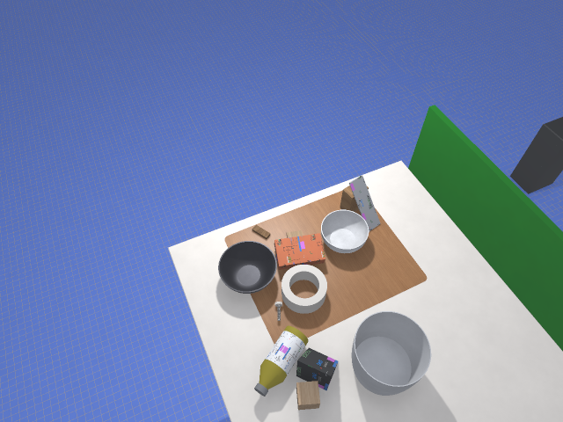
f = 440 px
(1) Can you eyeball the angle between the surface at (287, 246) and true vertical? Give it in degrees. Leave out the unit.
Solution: 76
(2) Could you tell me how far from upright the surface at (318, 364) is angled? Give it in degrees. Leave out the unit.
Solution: 33
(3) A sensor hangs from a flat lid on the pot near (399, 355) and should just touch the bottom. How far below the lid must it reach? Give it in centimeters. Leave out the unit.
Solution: 12
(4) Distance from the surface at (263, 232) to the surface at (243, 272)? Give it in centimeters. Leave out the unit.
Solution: 13
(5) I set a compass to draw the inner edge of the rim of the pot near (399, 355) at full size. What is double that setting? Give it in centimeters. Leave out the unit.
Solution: 16
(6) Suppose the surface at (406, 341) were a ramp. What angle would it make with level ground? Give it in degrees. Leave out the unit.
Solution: 82
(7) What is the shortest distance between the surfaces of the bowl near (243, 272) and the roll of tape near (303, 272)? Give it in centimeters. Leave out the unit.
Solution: 2
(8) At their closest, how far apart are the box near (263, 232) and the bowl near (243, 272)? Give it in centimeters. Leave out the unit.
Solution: 6
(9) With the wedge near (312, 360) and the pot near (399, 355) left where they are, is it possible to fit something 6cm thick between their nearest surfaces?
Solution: no
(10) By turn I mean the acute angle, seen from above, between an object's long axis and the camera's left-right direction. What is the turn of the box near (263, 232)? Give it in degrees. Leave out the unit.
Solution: 36
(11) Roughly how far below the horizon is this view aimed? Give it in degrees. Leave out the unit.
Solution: 54
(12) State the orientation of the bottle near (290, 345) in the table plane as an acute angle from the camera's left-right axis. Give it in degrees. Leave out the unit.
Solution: 57
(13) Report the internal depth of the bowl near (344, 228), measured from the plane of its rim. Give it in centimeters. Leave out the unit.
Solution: 5
